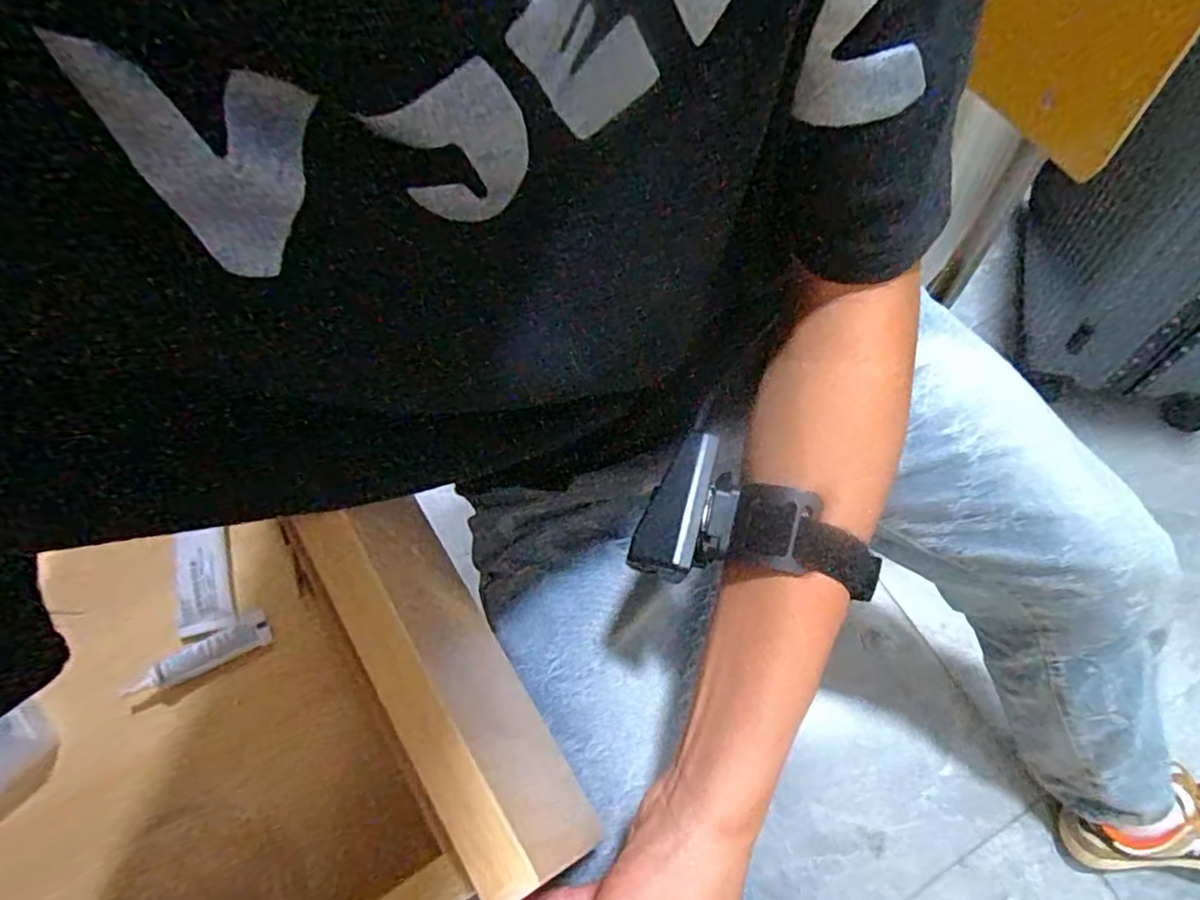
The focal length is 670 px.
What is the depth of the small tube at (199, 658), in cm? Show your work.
Edge pixels: (126, 694), (270, 626)
Real size ≈ 7.9 cm
Size in pixels = √((270 - 126)² + (694 - 626)²) = 159 px
Distance from the camera = focal length × real size / size in pixels = 670 × 7.9 / 159 = 33.3 cm
